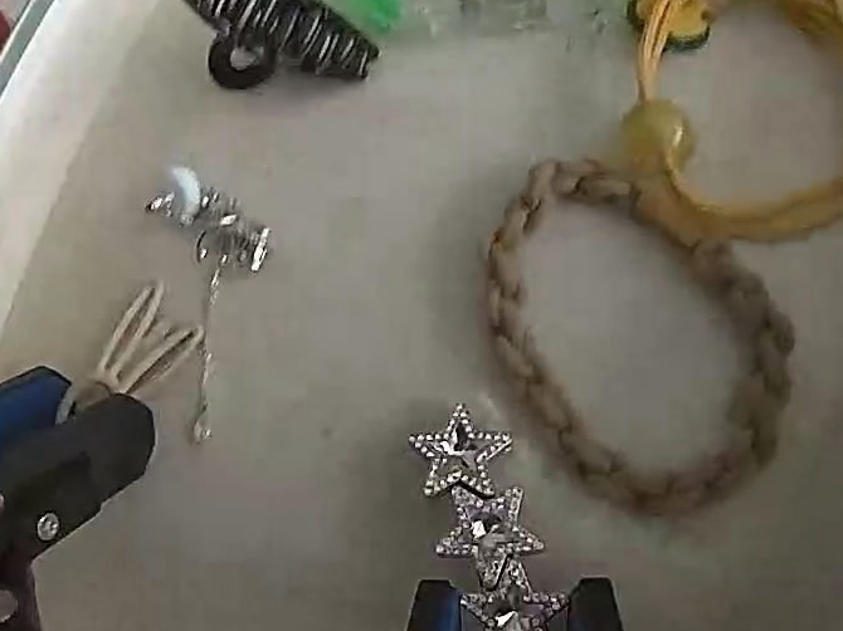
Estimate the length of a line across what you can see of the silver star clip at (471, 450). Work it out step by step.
Actual span ≈ 1.5 cm
Opposite edges: (417, 450), (506, 450)
Span in pixels = 506 - 417 = 89 px
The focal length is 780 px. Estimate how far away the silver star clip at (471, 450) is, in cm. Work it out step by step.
Distance = focal length · actual span / span in pixels = 780 · 1.5 / 89 = 13.1 cm
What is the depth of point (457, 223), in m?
0.138
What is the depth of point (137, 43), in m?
0.168
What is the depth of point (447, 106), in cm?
14.1
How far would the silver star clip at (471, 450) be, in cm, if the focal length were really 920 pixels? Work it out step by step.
Distance = focal length · actual span / span in pixels = 920 · 1.5 / 89 = 15.5 cm
